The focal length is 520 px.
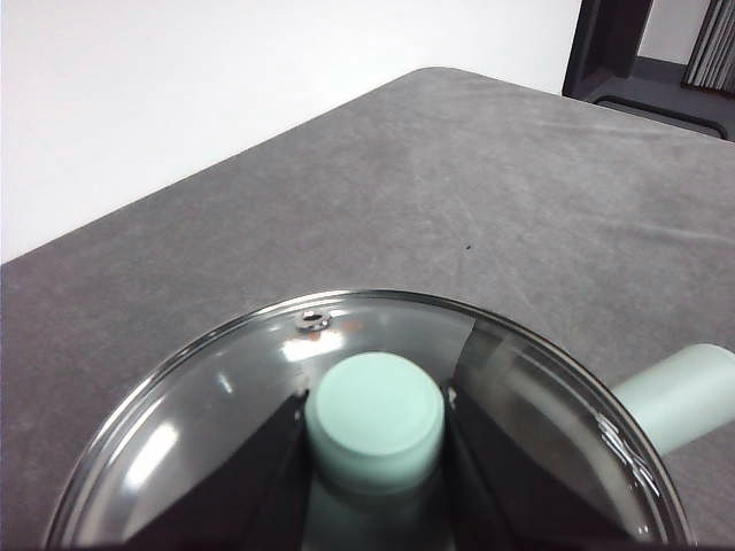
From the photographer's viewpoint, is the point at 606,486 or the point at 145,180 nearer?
the point at 606,486

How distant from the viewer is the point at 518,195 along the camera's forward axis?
20.59 inches

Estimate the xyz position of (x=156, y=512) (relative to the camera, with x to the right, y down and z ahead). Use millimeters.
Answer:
(-64, 69, 152)

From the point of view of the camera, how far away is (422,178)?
54.8 centimetres

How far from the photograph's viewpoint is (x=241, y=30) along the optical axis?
20.88 inches

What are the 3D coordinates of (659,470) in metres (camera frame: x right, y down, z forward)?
(0.079, 0.054, 0.147)

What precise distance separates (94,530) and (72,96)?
15.74 inches

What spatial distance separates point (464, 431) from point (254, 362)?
4.27 inches

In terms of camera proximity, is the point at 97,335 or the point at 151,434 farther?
the point at 97,335

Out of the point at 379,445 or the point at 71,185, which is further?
the point at 71,185

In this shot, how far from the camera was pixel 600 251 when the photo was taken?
0.45m

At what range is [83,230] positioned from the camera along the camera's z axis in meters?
0.47

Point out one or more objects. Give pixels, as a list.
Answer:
- glass lid (231, 389)

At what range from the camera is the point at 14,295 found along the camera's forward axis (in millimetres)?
407

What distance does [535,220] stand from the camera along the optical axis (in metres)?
0.49

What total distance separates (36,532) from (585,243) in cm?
44.0

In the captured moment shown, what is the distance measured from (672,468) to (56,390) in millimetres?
379

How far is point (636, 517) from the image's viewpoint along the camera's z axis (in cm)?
14.5
